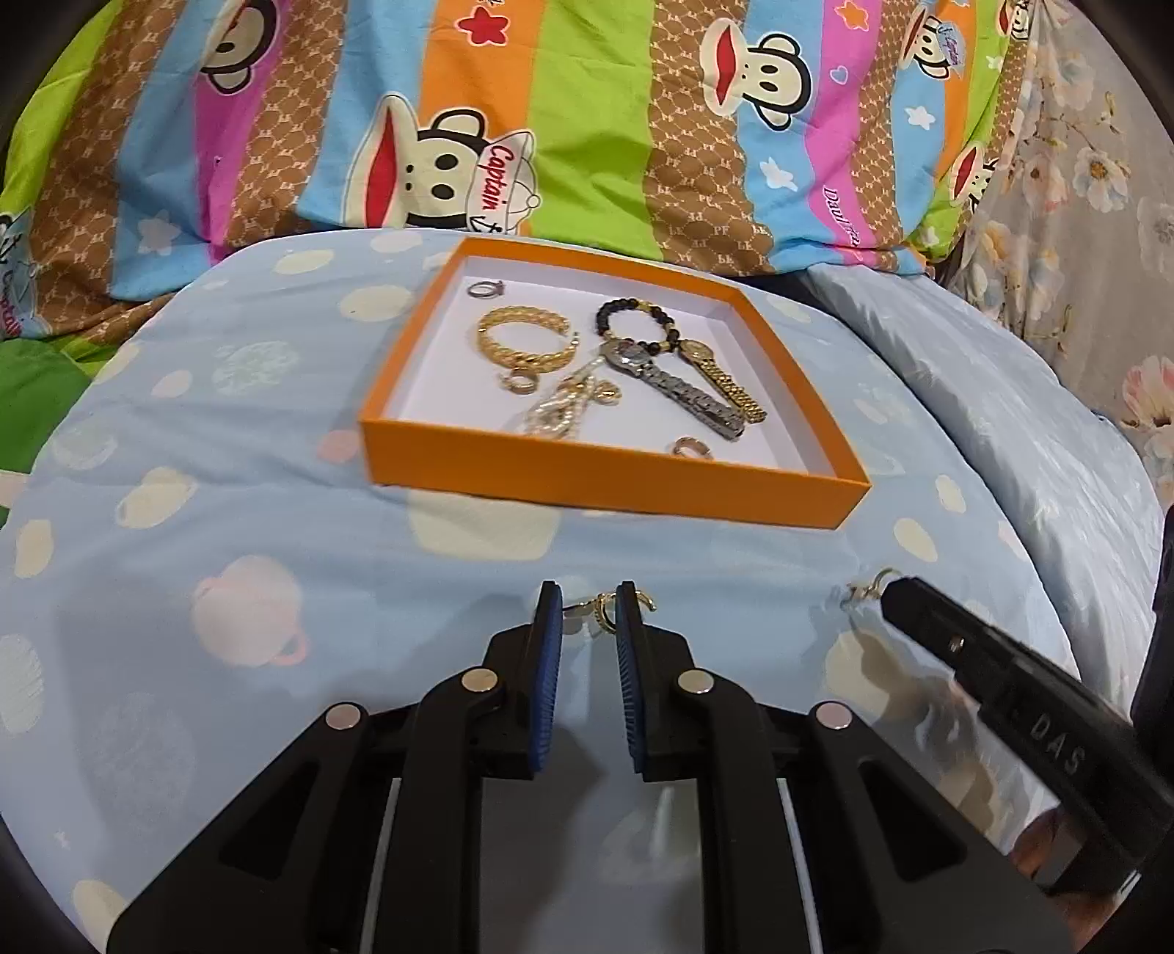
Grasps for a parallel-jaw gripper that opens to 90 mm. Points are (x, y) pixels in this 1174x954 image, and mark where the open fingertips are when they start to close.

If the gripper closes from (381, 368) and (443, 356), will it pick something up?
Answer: Yes

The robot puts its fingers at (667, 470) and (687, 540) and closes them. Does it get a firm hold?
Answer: Yes

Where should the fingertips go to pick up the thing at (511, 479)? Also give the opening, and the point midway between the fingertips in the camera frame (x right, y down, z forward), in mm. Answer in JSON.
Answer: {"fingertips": [[352, 394], [453, 372]], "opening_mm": 48, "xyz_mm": [-82, -42, 188]}

